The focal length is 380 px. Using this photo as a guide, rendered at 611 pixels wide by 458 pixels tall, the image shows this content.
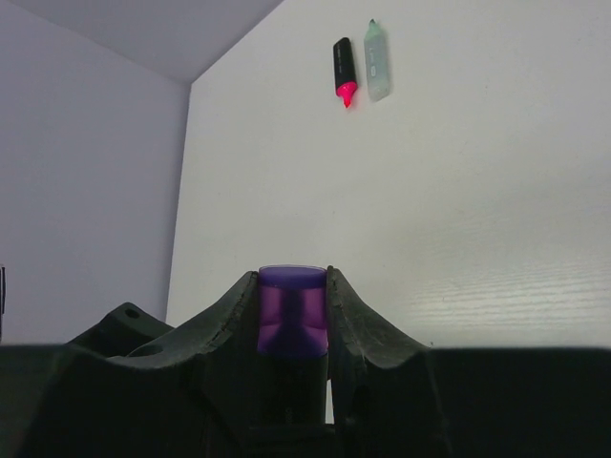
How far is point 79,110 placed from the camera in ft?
2.13

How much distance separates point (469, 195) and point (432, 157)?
5.2 centimetres

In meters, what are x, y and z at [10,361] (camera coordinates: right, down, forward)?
(-0.027, 0.012, 0.034)

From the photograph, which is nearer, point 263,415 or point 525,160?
point 263,415

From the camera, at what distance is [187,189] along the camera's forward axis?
711 mm

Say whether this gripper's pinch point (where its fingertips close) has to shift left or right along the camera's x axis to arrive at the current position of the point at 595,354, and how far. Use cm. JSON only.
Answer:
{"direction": "right", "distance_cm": 3.1}

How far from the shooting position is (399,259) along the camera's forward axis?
13.51 inches

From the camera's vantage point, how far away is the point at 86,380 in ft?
0.12

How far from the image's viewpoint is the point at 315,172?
45.3 centimetres

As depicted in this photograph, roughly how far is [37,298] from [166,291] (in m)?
0.20

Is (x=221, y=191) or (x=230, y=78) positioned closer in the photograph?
(x=221, y=191)

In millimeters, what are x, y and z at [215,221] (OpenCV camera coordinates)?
(-147, -16, 605)

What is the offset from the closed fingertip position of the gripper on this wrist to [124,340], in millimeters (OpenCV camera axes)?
(-88, 36, 42)

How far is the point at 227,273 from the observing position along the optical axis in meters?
0.55

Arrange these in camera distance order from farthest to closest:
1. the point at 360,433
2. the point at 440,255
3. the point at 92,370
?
1. the point at 440,255
2. the point at 360,433
3. the point at 92,370

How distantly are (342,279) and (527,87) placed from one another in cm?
26.0

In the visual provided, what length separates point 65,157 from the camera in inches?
24.34

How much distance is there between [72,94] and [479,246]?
0.69 metres

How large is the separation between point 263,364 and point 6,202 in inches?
23.90

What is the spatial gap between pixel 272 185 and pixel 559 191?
0.34m

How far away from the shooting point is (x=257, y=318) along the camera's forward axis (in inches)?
4.77

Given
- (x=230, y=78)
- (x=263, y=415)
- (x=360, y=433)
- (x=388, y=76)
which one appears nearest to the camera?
(x=360, y=433)

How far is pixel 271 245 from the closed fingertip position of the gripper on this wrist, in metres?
0.34

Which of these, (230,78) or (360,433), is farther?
(230,78)

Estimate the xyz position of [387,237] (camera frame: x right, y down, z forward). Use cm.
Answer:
(7.6, 0.5, 35.9)

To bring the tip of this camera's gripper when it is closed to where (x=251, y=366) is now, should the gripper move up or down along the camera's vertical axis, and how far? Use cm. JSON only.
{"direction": "down", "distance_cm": 1.9}

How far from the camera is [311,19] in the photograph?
1.728 feet
